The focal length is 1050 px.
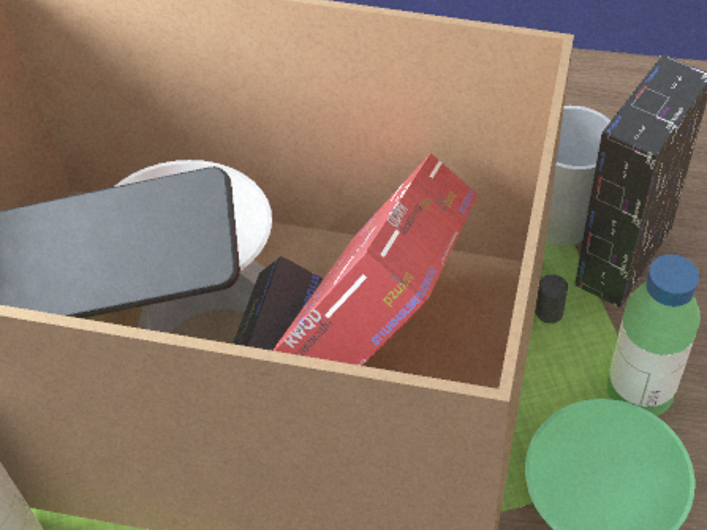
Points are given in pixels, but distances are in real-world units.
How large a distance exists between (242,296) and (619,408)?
0.895ft

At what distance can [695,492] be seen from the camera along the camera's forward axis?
66.4cm

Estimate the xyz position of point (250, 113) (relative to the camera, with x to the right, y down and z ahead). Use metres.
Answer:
(-0.071, -0.105, 0.734)

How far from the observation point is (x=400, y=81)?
0.675m

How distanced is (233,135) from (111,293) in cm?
19.2

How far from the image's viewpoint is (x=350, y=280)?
1.877ft

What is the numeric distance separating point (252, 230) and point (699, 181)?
0.379 meters

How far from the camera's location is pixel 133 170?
0.815 meters

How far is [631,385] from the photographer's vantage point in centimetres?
67.6

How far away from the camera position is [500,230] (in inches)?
30.06

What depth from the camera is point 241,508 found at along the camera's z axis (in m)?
0.618

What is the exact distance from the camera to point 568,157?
78.6 centimetres

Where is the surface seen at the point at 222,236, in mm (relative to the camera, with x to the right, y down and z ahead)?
(-73, -16, 600)

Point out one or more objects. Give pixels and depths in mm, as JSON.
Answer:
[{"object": "bottle", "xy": [657, 336], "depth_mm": 628}, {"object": "cylinder", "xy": [551, 298], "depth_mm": 727}, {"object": "phone", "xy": [113, 247], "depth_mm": 613}]
